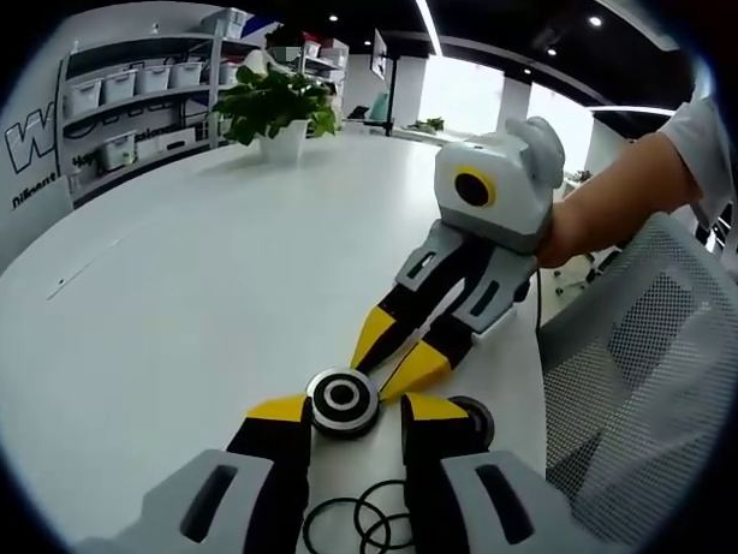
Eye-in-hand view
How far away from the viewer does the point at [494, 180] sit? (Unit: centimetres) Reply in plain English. The point at [494, 180] has a depth from the camera of 12.0cm.
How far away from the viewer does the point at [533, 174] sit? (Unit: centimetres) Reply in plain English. The point at [533, 174] has a depth from the camera of 11.6cm.
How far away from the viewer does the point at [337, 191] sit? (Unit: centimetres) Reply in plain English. The point at [337, 191] has a depth from the camera of 45.6cm.
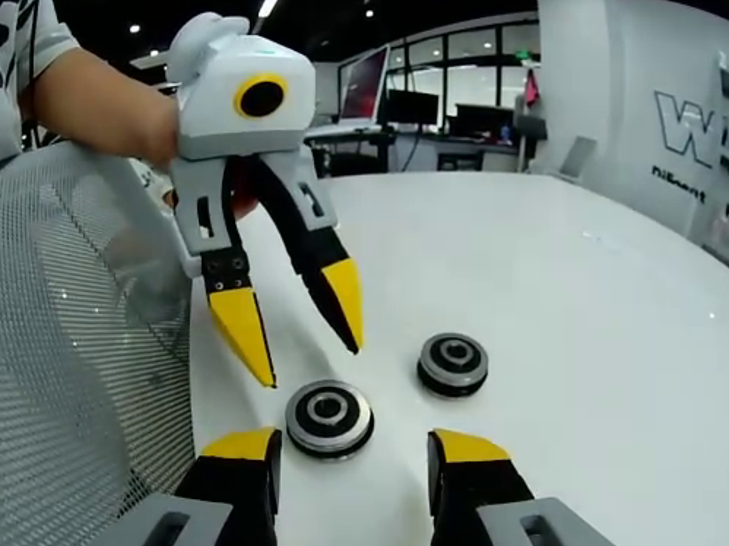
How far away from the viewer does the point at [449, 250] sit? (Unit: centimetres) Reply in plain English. The point at [449, 250] has a depth from the camera of 34.1cm.
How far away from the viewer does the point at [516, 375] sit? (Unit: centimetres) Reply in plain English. The point at [516, 375] has a depth from the camera of 17.7cm.
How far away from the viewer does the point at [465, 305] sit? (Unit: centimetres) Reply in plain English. The point at [465, 305] has a depth from the camera of 24.6cm.
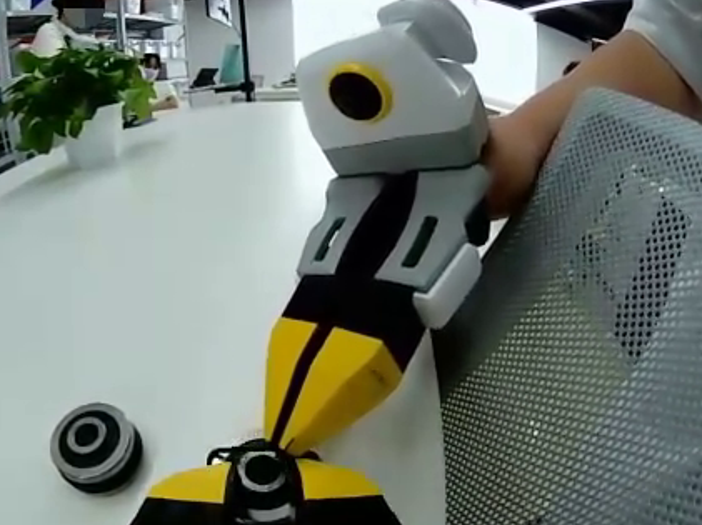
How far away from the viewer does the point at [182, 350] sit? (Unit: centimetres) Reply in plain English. The point at [182, 350] has a depth from the camera of 18.0cm.
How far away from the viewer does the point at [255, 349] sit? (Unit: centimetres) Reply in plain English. The point at [255, 349] has a depth from the camera of 18.9cm.
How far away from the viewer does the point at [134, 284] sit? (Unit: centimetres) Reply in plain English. The point at [134, 284] has a depth from the camera of 23.2cm.
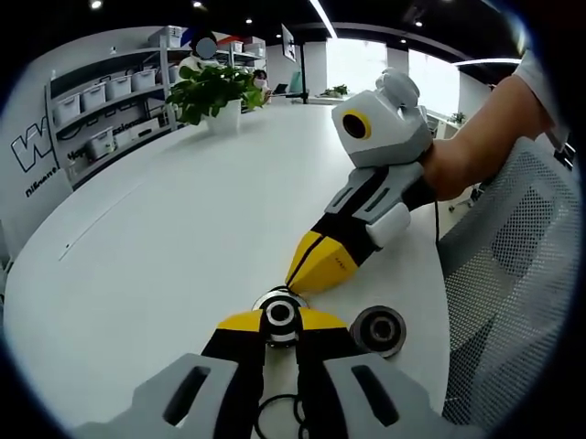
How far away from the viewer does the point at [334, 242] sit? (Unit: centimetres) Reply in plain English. The point at [334, 242] has a depth from the camera of 13.2cm.
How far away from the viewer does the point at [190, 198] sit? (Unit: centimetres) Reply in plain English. The point at [190, 198] has a depth from the camera of 28.7cm.
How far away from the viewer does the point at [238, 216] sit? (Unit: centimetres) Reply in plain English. The point at [238, 216] has a depth from the camera of 24.2cm.
